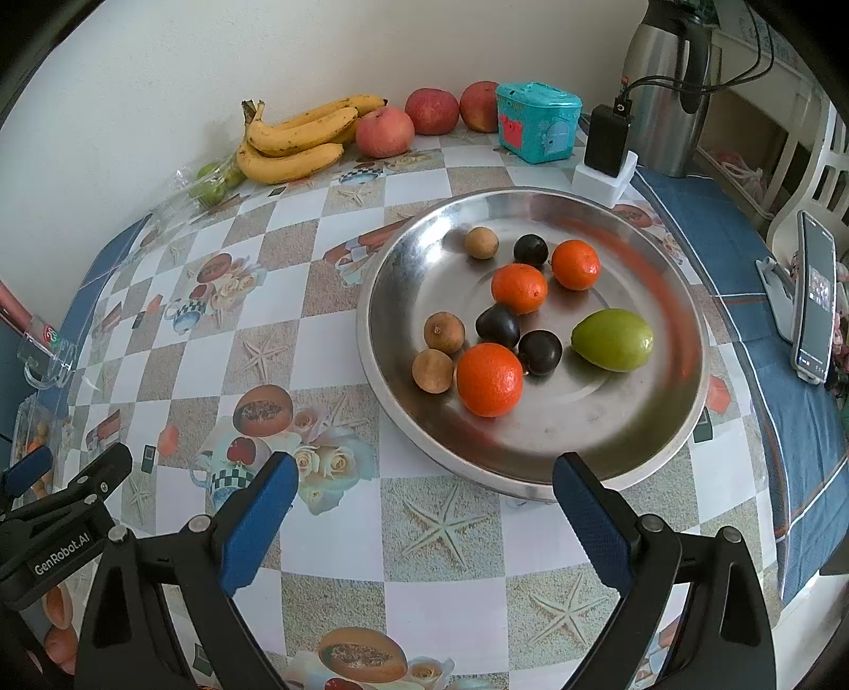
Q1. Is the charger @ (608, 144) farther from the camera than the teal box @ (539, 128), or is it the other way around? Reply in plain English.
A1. Given the charger @ (608, 144) and the teal box @ (539, 128), the farther one from the lens is the teal box.

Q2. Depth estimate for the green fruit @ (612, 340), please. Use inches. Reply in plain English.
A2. In this image, the depth of the green fruit @ (612, 340) is roughly 6.5 in.

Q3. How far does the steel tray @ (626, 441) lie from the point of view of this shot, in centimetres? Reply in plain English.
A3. Seen from the camera, the steel tray @ (626, 441) lies at a depth of 16.2 cm.

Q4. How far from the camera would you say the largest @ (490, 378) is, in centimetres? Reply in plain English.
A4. In camera coordinates, the largest @ (490, 378) has a depth of 16.1 cm.

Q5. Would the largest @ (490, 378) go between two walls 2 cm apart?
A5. No.

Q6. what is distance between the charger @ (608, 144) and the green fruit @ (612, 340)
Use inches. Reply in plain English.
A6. The direct distance between the charger @ (608, 144) and the green fruit @ (612, 340) works out to 8.0 in.

